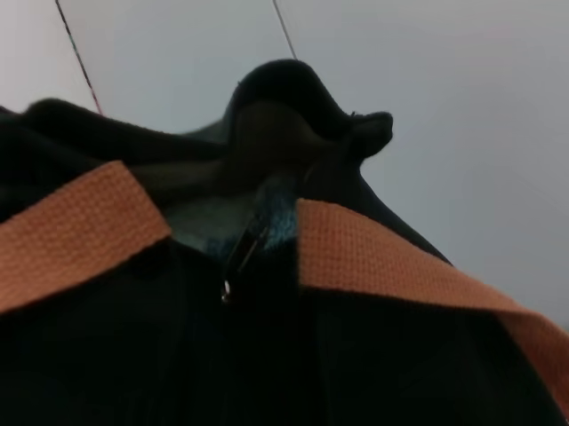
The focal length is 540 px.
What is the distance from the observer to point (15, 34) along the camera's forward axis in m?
0.79

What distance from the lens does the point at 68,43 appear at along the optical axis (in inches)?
32.94

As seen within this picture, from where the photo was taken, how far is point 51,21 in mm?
822

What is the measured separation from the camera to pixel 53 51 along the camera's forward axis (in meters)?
0.82

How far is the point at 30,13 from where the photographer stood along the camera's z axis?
31.60 inches

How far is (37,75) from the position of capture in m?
0.81
